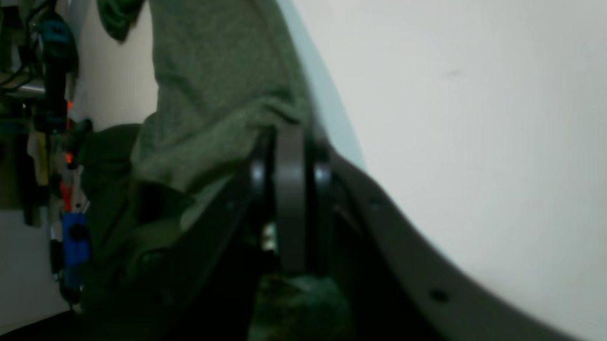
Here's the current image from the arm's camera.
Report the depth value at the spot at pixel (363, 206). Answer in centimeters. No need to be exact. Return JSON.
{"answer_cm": 8}

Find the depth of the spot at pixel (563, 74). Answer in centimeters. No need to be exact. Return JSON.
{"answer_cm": 9}

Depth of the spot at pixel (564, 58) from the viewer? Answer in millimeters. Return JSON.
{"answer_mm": 85}

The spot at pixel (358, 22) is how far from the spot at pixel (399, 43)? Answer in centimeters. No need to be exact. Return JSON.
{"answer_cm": 2}

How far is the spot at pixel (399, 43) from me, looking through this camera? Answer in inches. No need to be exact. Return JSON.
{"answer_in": 5}

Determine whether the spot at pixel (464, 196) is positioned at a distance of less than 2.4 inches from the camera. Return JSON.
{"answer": false}

